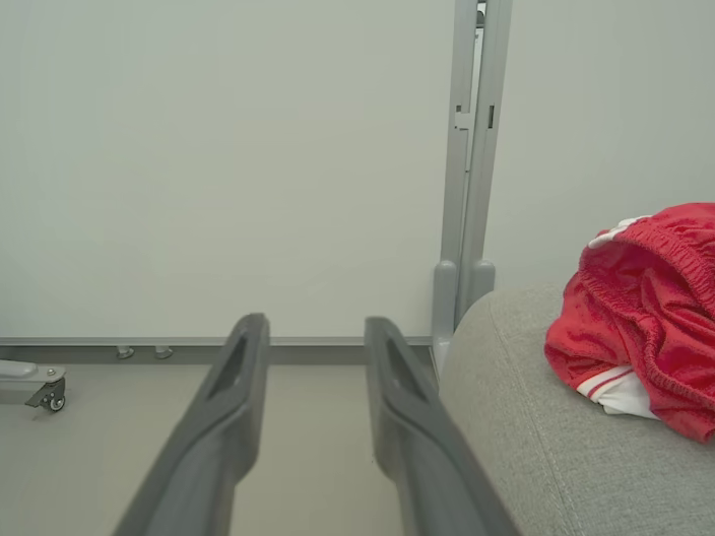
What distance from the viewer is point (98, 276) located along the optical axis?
3.052 feet

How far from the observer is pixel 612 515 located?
0.303 metres

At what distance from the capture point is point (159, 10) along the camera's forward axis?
0.760m

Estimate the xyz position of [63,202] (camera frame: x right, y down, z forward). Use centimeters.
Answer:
(-54.8, -12.4, 87.1)

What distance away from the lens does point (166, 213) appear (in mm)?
886

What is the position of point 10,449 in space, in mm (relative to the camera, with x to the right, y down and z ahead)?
(-613, 322, 793)

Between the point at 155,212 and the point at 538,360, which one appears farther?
the point at 155,212

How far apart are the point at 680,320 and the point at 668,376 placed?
3.7 cm

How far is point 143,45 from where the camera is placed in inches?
30.62

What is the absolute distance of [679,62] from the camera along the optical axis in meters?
0.806

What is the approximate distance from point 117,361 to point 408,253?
677 millimetres

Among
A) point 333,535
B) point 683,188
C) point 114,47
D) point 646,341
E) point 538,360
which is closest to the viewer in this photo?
point 646,341

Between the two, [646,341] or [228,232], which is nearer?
[646,341]

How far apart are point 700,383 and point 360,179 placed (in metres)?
0.622

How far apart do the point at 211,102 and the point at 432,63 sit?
0.360m

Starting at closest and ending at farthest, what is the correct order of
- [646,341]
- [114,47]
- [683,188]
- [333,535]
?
1. [646,341]
2. [333,535]
3. [114,47]
4. [683,188]

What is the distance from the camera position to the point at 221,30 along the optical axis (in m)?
0.776

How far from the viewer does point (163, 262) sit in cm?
92.3

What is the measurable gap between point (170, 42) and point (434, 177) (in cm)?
48.7

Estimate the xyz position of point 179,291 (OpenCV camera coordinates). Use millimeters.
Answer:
(-353, 48, 948)

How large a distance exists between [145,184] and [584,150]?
0.748 m

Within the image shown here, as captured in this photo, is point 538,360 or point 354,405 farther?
point 354,405

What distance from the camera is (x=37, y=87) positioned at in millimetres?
794
